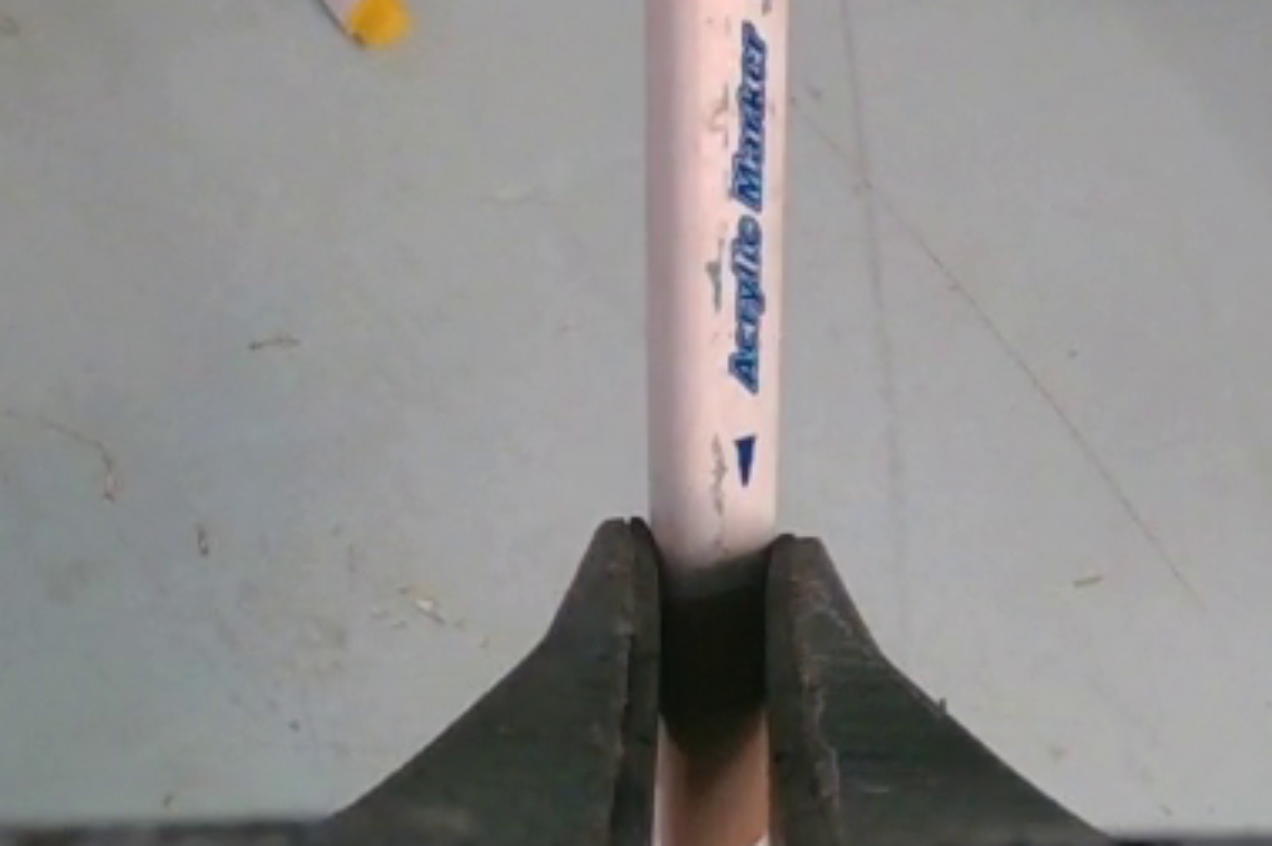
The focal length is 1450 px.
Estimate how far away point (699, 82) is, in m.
0.124
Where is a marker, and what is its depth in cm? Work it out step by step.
Position in the image: (736, 109)
Edge pixels: (649, 226), (783, 226)
Size in the image = 783 - 649 = 134 px
Actual size: about 1.2 cm
Distance = focal length * actual size / size in the image = 1450 * 1.2 / 134 = 13.0 cm
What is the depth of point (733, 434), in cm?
13.2
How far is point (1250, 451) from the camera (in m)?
0.317
